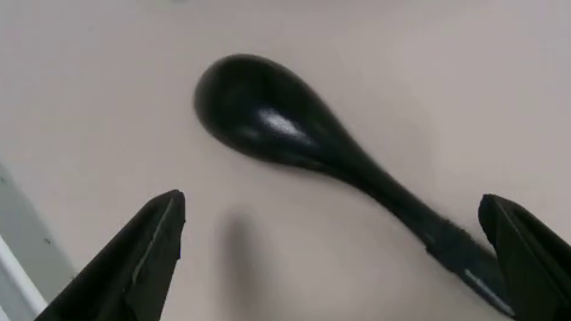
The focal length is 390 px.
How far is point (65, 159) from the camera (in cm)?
15.7
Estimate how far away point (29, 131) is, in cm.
15.6
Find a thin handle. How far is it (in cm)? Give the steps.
Location: (405, 214)
Opposite edges: (203, 74), (474, 239)
Apparent size = √((474 − 203)² + (239 − 74)²) = 317 px
Physical size ≈ 13.4 cm
Depth = focal length × physical size ÷ apparent size = 390 × 13.4 ÷ 317 = 16.5 cm
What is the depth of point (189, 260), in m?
0.157
